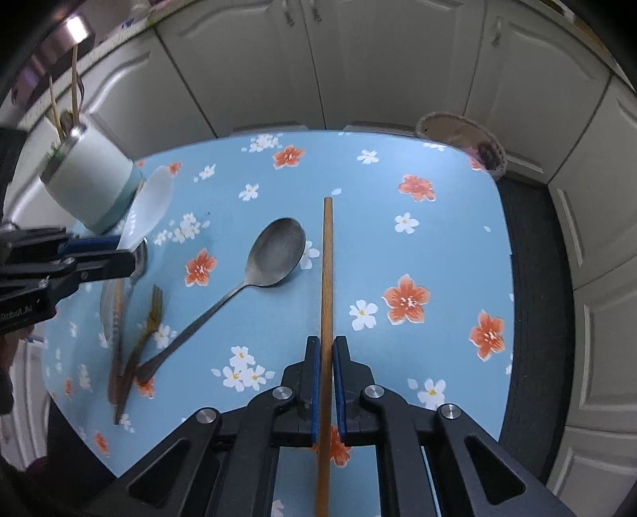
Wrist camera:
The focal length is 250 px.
| farther of the dark ribbed floor mat at <530, 302> and the chopstick at <327, 259> | The dark ribbed floor mat. |
| depth at the blue flowered counter at <438, 255> | 15.4cm. |
| the spot at <388, 420> camera depth | 6.4cm. |
| the spot at <233, 209> range from camera | 18.9cm. |
| the blue flowered counter at <438, 255> ↔ the dark ribbed floor mat at <530, 302> distance | 71.4cm. |
| the spot at <140, 414> depth estimate | 14.3cm. |
